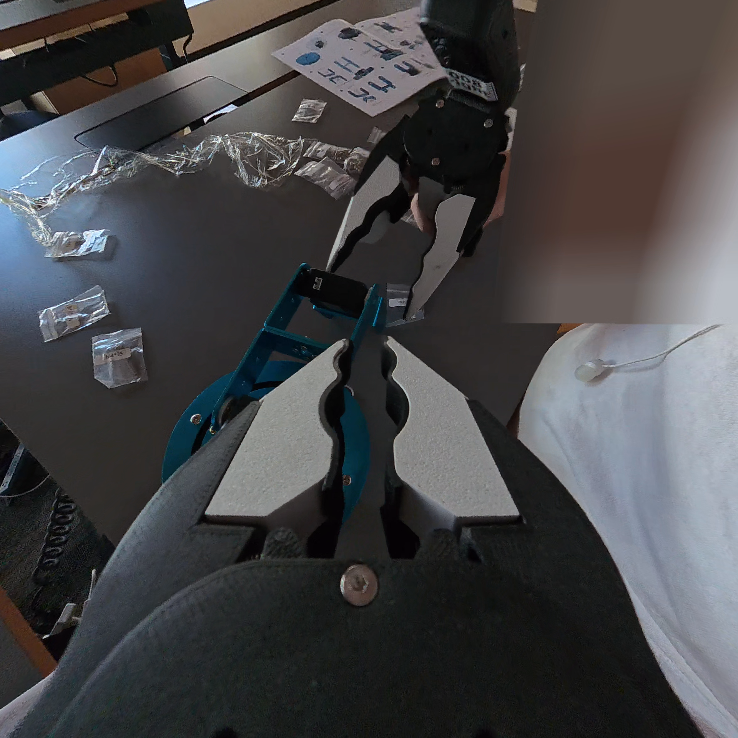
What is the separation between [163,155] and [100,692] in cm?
55.7

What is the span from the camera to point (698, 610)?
0.483 feet

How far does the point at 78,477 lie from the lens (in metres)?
0.244

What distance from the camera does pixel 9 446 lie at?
4.191 ft

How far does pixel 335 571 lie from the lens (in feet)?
0.170

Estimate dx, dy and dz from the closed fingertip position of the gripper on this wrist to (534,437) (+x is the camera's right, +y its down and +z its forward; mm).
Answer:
(132, 69, 93)

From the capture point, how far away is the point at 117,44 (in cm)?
98.2

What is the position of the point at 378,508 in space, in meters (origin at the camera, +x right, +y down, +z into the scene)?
(0.008, 0.109, 0.241)

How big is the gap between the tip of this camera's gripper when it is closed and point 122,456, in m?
0.239

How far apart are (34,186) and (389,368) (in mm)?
554

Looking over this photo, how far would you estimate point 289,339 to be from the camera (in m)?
0.189

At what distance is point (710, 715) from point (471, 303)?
1.004 ft

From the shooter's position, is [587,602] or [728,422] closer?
[587,602]

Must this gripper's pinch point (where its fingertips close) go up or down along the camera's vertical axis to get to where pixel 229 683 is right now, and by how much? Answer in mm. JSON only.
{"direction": "down", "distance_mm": 56}

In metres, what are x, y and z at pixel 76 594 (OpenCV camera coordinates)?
(-0.982, 0.756, 1.039)

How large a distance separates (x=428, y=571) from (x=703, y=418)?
187 millimetres

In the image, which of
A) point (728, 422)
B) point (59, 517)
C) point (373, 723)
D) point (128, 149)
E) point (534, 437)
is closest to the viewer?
point (373, 723)

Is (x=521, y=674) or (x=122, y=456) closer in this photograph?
(x=521, y=674)

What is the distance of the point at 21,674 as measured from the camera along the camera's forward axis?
447mm

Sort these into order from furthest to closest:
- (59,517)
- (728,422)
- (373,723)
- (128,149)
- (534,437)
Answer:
(59,517)
(128,149)
(534,437)
(728,422)
(373,723)

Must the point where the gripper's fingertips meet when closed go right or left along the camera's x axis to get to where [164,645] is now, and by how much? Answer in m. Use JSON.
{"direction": "left", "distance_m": 0.029}

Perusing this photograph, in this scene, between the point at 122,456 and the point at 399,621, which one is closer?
the point at 399,621

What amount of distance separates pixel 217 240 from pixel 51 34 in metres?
1.097

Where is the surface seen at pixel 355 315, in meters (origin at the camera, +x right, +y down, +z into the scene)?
(-0.010, -0.039, 0.225)

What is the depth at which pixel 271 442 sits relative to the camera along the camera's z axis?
8.1cm

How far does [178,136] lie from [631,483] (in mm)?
667

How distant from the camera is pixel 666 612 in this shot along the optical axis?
16.1cm
